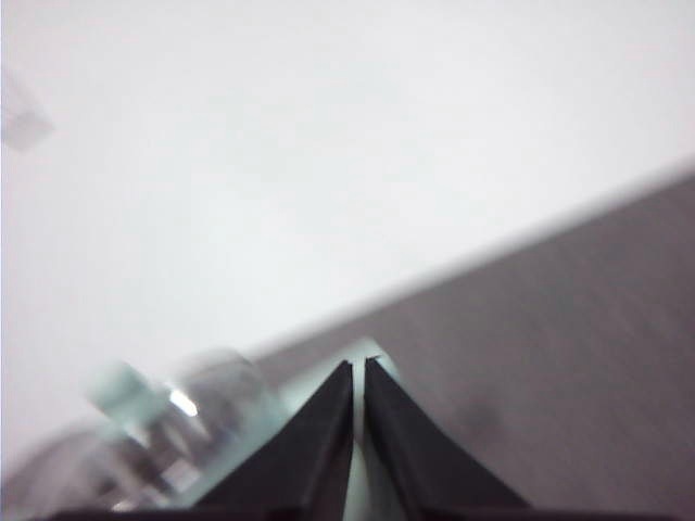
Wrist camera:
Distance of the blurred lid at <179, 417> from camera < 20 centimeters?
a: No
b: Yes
a: No
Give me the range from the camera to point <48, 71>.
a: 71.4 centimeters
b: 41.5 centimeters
a: 71.4 centimeters
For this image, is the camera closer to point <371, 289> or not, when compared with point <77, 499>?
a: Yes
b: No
b: No
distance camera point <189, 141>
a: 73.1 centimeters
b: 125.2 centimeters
a: 73.1 centimeters
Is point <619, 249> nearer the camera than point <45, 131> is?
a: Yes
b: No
a: Yes
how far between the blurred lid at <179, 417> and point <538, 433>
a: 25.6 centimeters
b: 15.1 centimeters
a: 25.6 centimeters
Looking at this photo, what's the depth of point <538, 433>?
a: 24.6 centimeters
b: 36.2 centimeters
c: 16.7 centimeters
b: 36.2 centimeters
